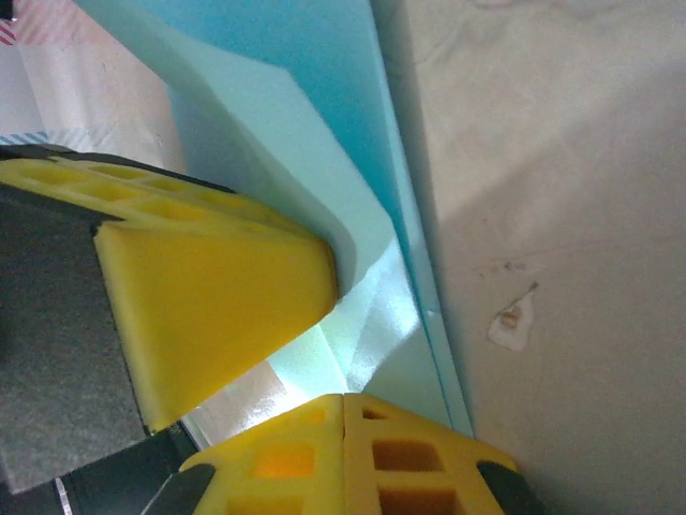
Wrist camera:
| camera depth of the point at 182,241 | 63 mm |
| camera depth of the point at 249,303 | 71 mm |
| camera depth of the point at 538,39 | 43 mm |
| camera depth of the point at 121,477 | 286 mm |
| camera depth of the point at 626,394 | 47 mm |
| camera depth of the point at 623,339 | 46 mm |
